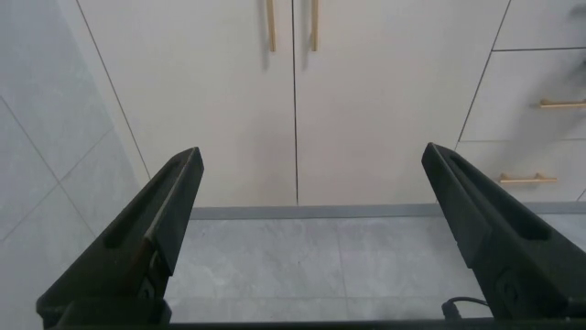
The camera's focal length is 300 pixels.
Which has the larger distance to the camera, the spot at pixel (346, 282) or the spot at pixel (498, 40)? -> The spot at pixel (346, 282) is further away.
Which has the larger distance to the camera, the spot at pixel (37, 36) or the spot at pixel (395, 291)? -> The spot at pixel (395, 291) is further away.
At what distance from the camera does the spot at pixel (177, 60) appear? -> Approximately 62 cm.
How far is the spot at pixel (406, 71) from me, looking through this camera? -> Roughly 63 cm.
I want to know how far the spot at pixel (174, 93) is from the camera. -> I'd say 67 cm.
How far apart are the spot at pixel (395, 291) and the spot at pixel (37, 36) in real space, point to point? -> I get 95 cm.
Distance from the spot at pixel (406, 71) to the spot at pixel (174, 93)? -> About 51 cm, straight-line.
